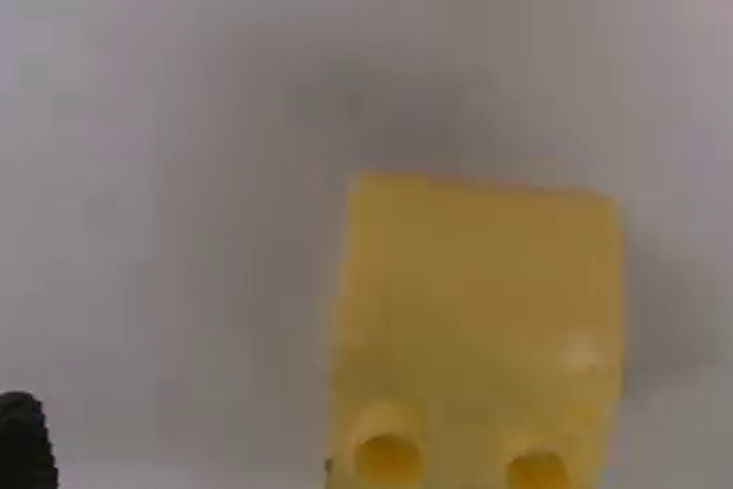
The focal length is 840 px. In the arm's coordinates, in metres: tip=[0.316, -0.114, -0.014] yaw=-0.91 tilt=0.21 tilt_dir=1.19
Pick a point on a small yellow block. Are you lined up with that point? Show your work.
Small yellow block: at (474, 384)
Spot straight below the gripper: (449, 436)
Offset right in the picture ≈ 0.003 m
Offset up in the picture ≈ 0.010 m
Picture right, in the arm's axes = (cos(yaw), sin(yaw)) = (cos(-0.91), sin(-0.91)) = (0.614, -0.790)
Picture up, in the arm's axes = (-sin(yaw), cos(yaw)) = (0.790, 0.614)
Move = offset right · picture right + offset up · picture up = 0.003 · (0.614, -0.790) + 0.010 · (0.790, 0.614) = (0.010, 0.004) m
Goal = tip + move = (0.316, -0.114) + (0.010, 0.004) = (0.326, -0.110) m
Distance to move = √(0.010² + 0.004²) = 0.011 m
Lined up (within 0.02 m)? 0.011 < 0.02, so yes
